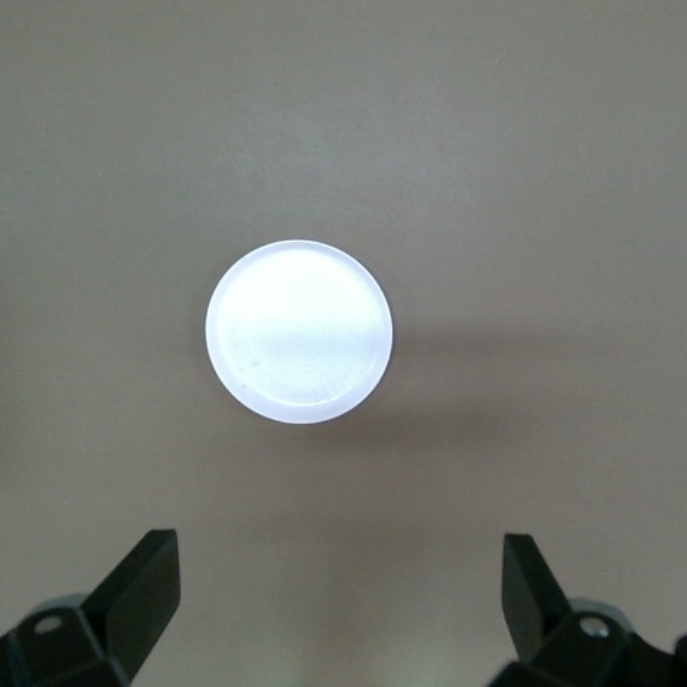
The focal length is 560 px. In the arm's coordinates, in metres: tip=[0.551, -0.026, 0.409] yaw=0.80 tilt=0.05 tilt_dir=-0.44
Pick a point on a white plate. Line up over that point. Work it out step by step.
White plate: at (298, 329)
Spot straight below the gripper: (362, 340)
Error right in the image ~ -0.065 m
Error up in the image ~ 0.012 m
Image right, in the arm's axes = (cos(yaw), sin(yaw)) = (cos(0.80), sin(0.80)) = (0.697, 0.717)
Image up, in the arm's axes = (-sin(yaw), cos(yaw)) = (-0.717, 0.697)
Move = error right * image right + error up * image up = -0.065 * (0.697, 0.717) + 0.012 * (-0.717, 0.697) = (-0.054, -0.038) m
Goal = tip + move = (0.551, -0.026) + (-0.054, -0.038) = (0.497, -0.064) m
Length of the move = sqrt((-0.054)**2 + (-0.038)**2) = 0.066 m
Lined up before the move (within 0.02 m)? 0.066 >= 0.02, so no
